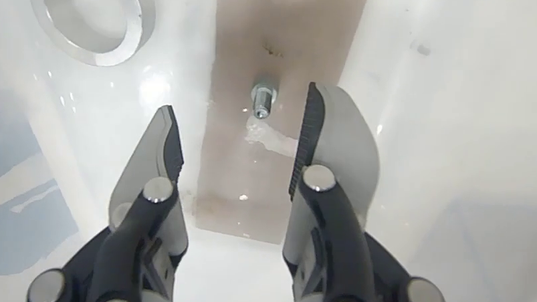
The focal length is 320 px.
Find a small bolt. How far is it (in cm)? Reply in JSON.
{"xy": [263, 100], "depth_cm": 15.3}
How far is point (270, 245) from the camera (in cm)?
23.6
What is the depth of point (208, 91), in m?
0.159
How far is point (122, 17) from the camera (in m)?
0.141
